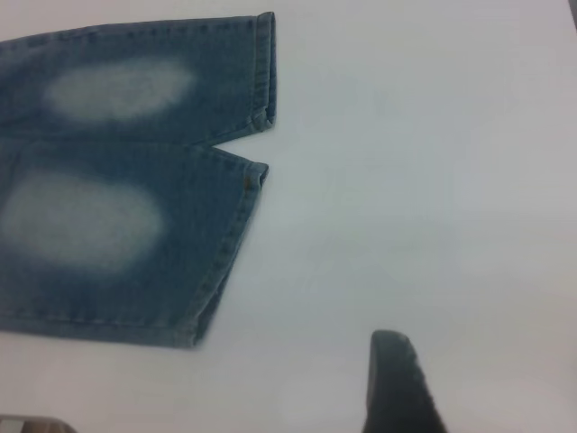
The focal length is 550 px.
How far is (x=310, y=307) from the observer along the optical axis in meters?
0.441

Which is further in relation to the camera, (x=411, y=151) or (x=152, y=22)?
(x=152, y=22)

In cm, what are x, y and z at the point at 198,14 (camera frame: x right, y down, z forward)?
(-10.2, -24.9, 66.5)

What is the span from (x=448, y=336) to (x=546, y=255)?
0.102 m

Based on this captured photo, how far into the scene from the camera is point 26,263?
50.7 cm

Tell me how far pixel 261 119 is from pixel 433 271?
0.230m

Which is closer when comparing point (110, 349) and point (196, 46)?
point (110, 349)

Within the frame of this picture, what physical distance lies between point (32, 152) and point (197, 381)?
0.318 metres

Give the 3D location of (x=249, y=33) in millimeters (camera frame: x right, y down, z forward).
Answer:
(-39, -212, 623)

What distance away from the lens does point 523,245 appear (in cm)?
43.7

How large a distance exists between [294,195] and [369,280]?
0.109 m

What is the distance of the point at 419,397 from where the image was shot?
0.096 metres

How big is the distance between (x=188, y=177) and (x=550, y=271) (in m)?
0.324

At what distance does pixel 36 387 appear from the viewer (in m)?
0.442

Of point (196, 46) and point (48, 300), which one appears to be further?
point (196, 46)

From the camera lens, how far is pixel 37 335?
46.5cm

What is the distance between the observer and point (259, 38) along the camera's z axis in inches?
24.27

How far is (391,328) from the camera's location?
1.382 feet

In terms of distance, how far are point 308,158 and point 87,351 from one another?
0.257 m

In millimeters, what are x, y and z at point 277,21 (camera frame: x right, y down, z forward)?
(-7, -228, 629)

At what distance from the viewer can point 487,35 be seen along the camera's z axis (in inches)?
22.05
